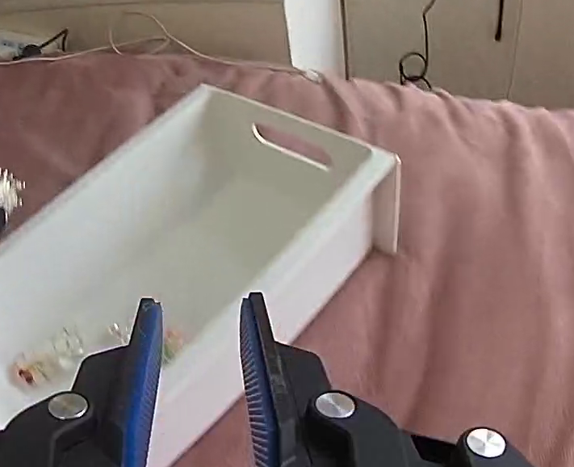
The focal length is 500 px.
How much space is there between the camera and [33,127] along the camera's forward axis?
545 mm

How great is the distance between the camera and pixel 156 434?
9.99 inches

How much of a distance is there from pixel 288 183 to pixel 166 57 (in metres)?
0.325

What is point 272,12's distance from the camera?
59.7 centimetres

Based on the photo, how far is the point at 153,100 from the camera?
0.551 meters

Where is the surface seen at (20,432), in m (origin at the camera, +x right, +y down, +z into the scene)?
(-0.040, 0.033, 0.065)

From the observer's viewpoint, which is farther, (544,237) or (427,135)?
(427,135)

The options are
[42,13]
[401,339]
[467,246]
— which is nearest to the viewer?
[401,339]

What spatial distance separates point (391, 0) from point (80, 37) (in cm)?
57.4

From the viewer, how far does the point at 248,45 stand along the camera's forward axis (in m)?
0.647

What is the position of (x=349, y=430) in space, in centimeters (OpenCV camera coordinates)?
(1.1, 3.1, 7.5)

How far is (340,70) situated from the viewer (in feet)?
3.188

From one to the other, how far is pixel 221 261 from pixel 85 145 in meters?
0.233

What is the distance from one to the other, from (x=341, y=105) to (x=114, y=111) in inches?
10.26

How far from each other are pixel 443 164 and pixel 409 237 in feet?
0.297

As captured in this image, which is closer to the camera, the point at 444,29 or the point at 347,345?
the point at 347,345

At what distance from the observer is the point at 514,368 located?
307 millimetres

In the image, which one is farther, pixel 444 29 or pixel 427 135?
pixel 444 29

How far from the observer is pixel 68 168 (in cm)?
49.2

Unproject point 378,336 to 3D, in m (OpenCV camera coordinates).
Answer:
(0.066, 0.073, 0.345)

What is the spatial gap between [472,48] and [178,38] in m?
0.574

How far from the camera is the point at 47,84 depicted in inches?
23.47

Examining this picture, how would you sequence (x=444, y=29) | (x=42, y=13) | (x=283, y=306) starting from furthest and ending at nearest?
(x=444, y=29) → (x=42, y=13) → (x=283, y=306)
